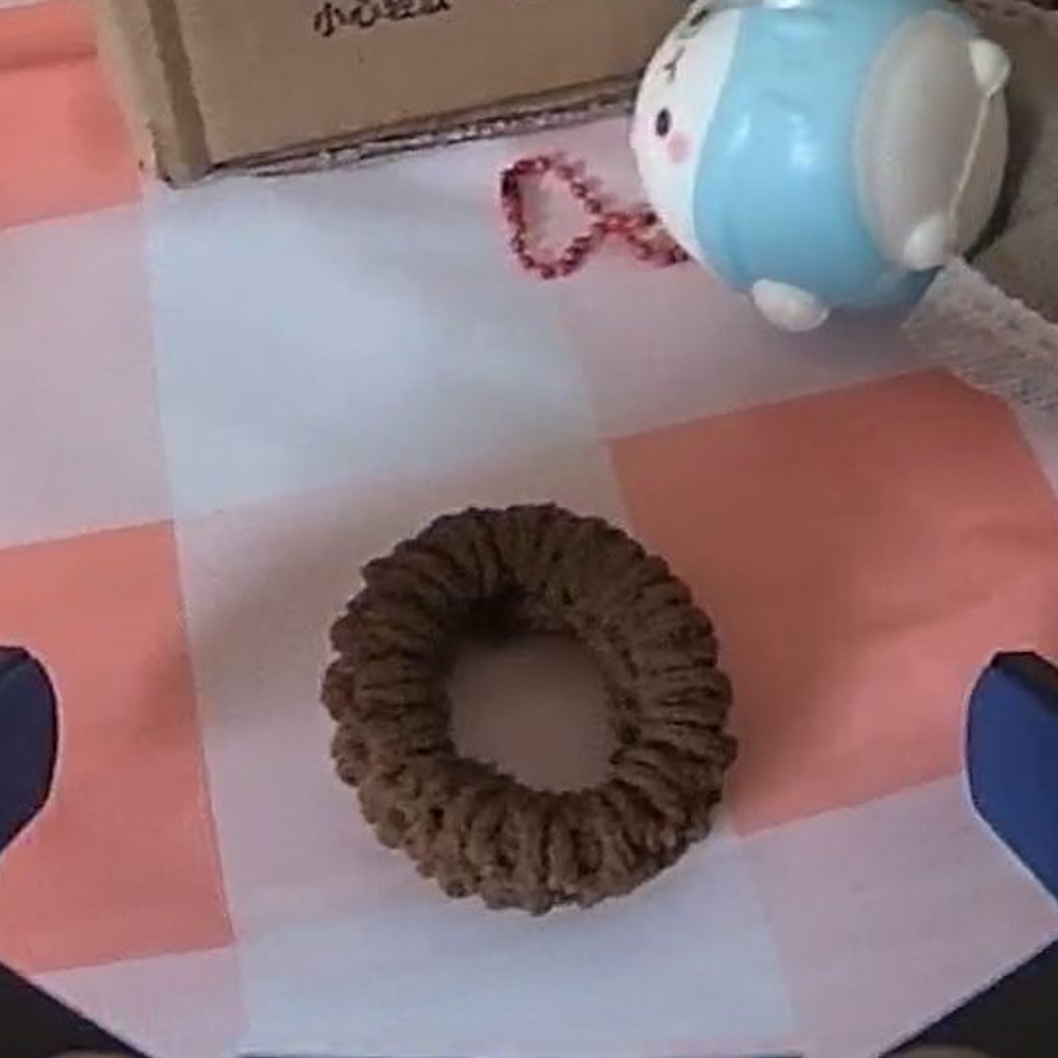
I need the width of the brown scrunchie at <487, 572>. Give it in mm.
41

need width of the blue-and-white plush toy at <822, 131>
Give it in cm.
4.6

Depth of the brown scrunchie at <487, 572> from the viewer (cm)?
15.7

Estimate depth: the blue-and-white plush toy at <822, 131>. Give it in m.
0.167

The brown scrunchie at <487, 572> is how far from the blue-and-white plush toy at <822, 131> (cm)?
6.4

